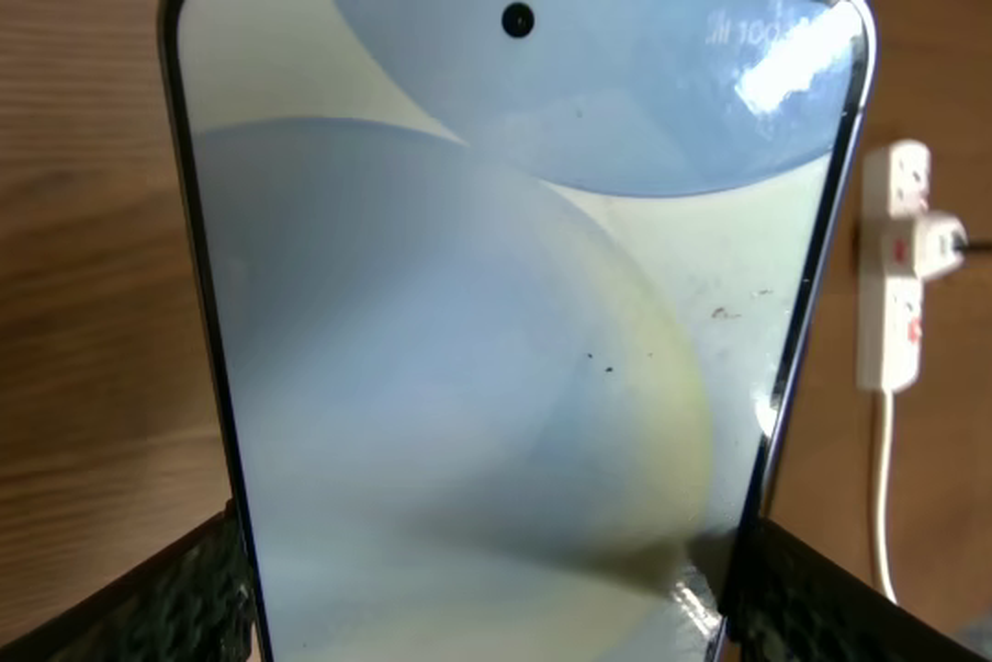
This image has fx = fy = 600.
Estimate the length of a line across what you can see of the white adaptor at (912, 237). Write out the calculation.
Actual size ≈ 20.6 cm
Opposite edges: (907, 387), (916, 141)
Size in the image = √((916 - 907)² + (387 - 141)²) = 246 px
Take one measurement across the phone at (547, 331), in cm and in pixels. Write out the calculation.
Actual size ≈ 7.6 cm
Opposite edges: (208, 331), (805, 331)
Size in the image = 805 - 208 = 597 px
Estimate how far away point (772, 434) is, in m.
0.082
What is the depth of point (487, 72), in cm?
6.5
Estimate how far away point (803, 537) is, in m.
0.523
